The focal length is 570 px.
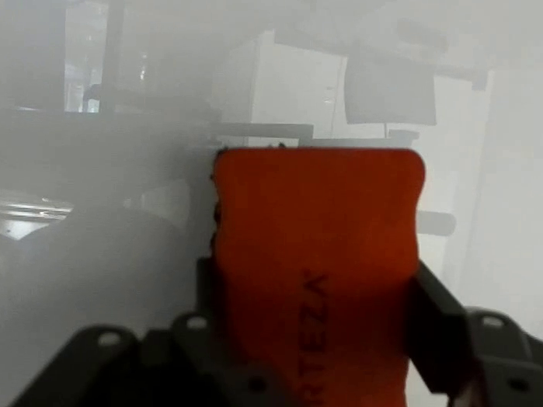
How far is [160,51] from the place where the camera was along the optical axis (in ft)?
0.54

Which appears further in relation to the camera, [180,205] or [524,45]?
[524,45]

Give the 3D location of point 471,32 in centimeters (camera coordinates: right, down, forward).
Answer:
(6.9, -6.0, 21.3)

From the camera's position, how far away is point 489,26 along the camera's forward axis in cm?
21.6

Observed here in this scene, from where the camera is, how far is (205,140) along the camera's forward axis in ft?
0.57

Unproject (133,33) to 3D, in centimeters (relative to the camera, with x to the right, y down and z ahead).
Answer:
(-3.9, -4.8, 16.1)

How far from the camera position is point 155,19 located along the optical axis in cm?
16.3

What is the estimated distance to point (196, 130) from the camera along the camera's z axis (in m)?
0.17

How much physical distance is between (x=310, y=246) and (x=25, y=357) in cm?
8.6

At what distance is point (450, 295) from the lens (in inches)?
5.71

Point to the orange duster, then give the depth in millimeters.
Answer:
(319, 216), 150 millimeters

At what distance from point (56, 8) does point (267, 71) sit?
6.5cm

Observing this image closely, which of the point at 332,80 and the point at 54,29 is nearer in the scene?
the point at 54,29

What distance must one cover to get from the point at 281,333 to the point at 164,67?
0.08m

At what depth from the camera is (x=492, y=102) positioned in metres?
0.22

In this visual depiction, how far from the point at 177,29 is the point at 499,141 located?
0.13 metres

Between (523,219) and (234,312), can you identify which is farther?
(523,219)

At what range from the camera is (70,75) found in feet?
0.51
